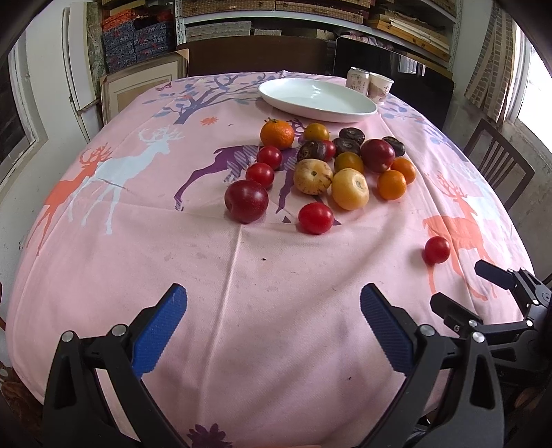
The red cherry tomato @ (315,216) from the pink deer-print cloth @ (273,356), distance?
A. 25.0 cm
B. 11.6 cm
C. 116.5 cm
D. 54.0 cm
B
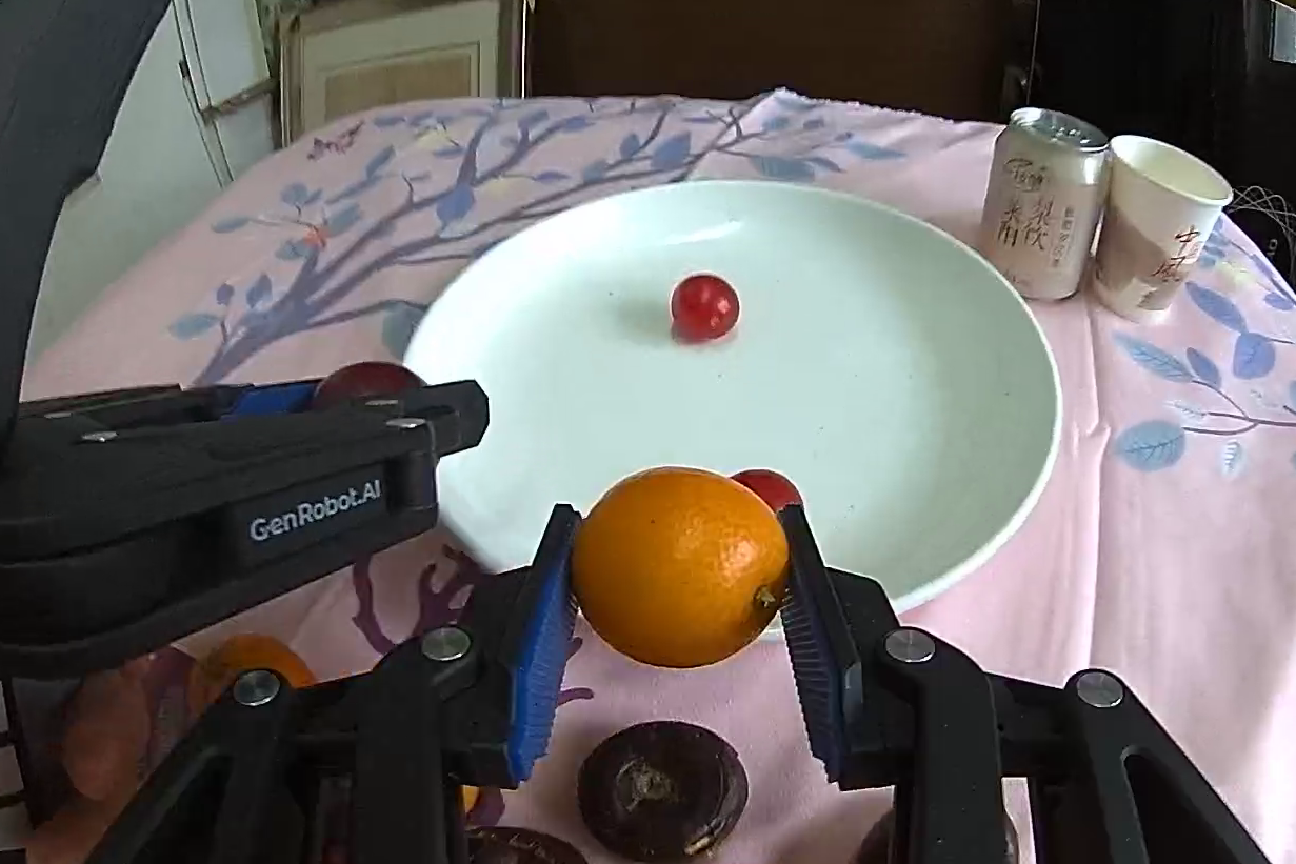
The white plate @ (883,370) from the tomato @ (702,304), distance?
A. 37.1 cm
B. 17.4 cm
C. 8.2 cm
C
